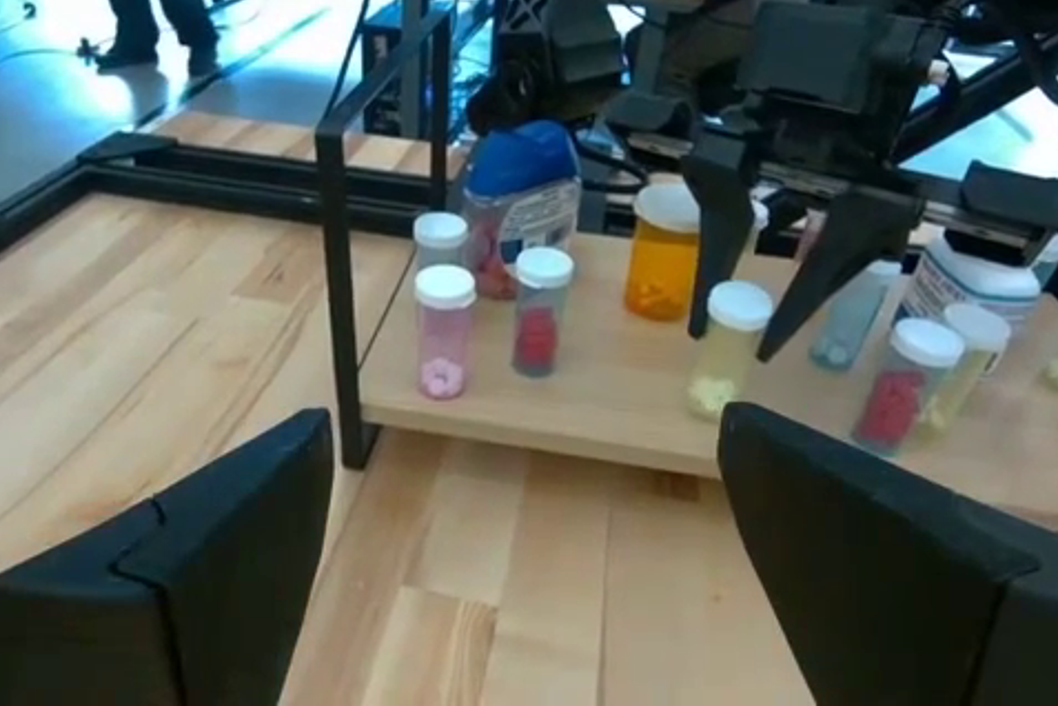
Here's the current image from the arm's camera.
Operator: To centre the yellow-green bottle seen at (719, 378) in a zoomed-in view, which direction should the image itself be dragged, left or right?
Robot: Left
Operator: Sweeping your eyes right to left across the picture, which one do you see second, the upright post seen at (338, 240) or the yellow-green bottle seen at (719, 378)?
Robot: The upright post
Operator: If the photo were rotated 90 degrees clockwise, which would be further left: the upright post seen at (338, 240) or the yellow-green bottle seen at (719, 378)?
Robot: The yellow-green bottle
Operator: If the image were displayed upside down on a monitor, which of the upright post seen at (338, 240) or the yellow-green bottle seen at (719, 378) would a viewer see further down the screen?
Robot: The upright post
